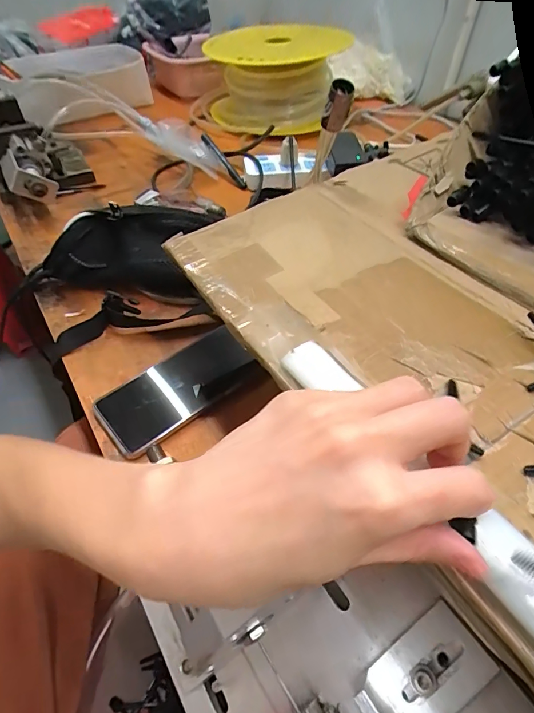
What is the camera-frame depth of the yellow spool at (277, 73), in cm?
78.8
